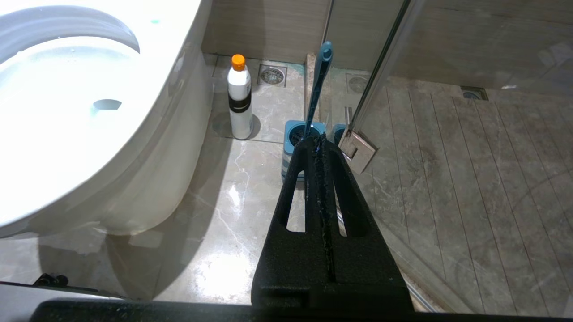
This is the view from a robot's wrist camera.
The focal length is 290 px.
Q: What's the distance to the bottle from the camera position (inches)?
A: about 30 inches
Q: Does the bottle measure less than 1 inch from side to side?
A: nope
